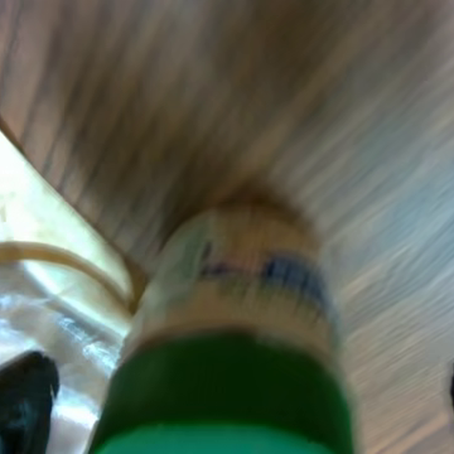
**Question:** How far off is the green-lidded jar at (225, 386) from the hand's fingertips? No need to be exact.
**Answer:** About 2 centimeters.

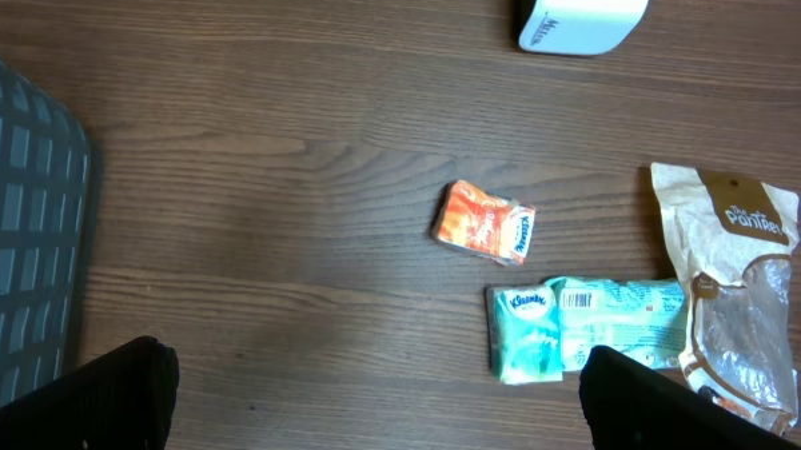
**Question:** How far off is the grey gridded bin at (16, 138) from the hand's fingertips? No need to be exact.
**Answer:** About 26 centimeters.

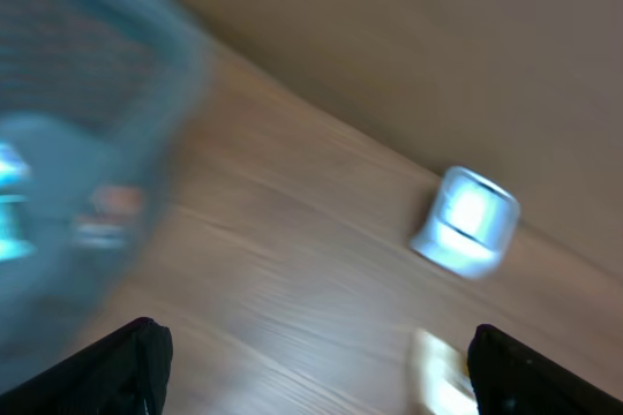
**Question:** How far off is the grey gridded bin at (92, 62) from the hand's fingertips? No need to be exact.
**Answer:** About 37 centimeters.

